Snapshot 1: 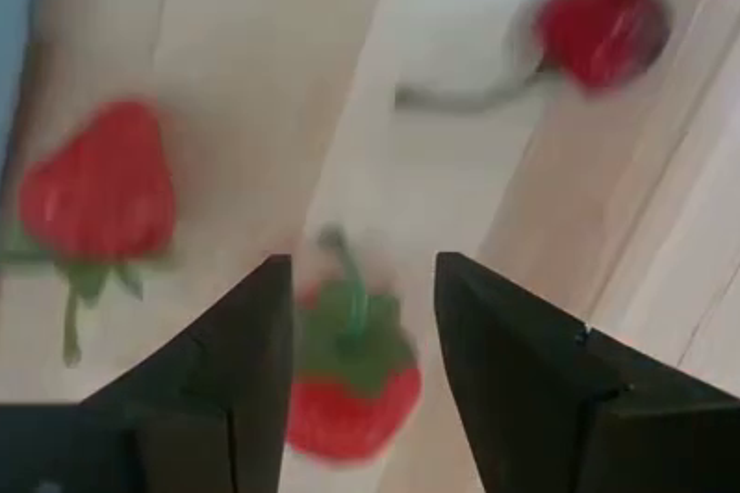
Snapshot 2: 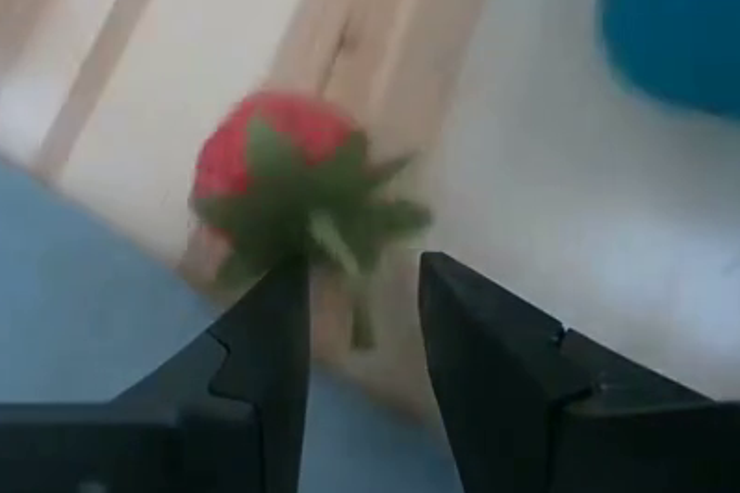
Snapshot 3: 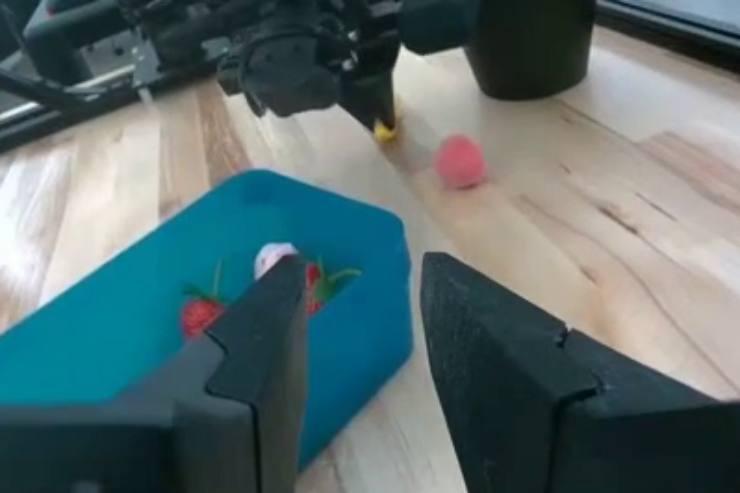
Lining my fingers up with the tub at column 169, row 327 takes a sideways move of 8 centimetres to the left.
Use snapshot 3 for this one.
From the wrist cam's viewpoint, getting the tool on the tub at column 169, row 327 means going down.
